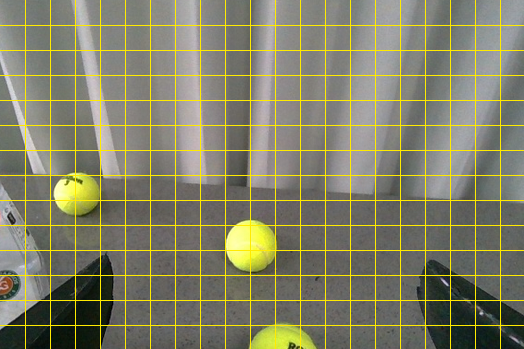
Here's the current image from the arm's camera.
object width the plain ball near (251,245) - 0.068 metres
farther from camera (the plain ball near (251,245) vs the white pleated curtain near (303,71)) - the white pleated curtain
